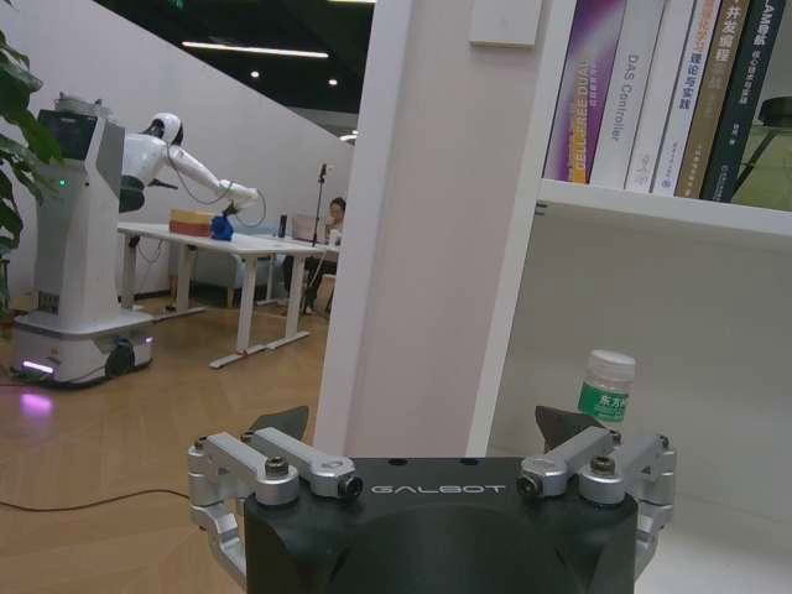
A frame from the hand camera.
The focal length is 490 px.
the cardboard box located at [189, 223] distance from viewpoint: 3062 mm.
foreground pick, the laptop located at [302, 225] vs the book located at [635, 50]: The book.
